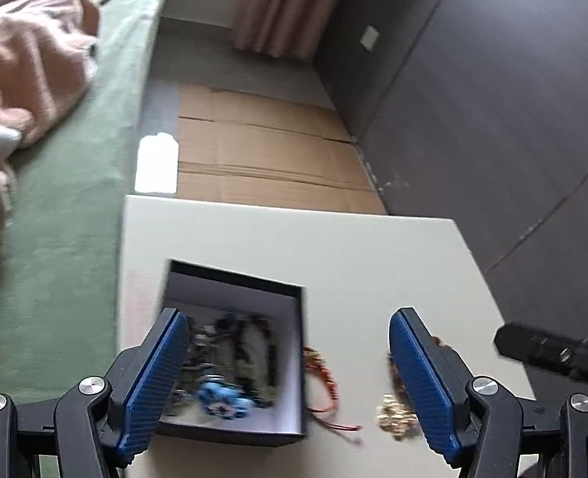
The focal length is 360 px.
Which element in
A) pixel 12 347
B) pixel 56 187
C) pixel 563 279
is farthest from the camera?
pixel 563 279

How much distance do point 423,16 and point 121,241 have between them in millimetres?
1169

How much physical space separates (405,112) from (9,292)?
1.16 meters

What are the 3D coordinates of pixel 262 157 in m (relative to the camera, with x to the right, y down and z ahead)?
(-0.103, -0.264, 1.147)

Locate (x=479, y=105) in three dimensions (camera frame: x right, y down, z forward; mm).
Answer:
(495, -345, 822)

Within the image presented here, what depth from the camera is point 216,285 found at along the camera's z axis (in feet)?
0.86

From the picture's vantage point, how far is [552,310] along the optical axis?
0.62 m

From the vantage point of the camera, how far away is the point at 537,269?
26.40 inches

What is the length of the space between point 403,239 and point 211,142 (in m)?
0.84

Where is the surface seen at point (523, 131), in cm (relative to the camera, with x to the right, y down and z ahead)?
(54.4, -24.5, 69.9)

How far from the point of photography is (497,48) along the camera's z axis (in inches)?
29.11

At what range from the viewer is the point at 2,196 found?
0.22 meters

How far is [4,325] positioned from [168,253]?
0.16 metres

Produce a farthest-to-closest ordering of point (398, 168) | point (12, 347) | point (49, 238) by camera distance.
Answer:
point (398, 168)
point (49, 238)
point (12, 347)

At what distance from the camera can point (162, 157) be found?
0.99 metres

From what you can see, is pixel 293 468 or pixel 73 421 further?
pixel 293 468

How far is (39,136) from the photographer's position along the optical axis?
31.4cm

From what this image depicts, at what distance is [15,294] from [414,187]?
1.05m

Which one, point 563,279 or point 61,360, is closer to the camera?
point 61,360

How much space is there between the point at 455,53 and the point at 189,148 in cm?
85.6

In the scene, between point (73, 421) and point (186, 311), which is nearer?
point (73, 421)

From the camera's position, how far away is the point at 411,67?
1062 mm

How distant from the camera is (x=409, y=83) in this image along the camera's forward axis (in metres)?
1.07
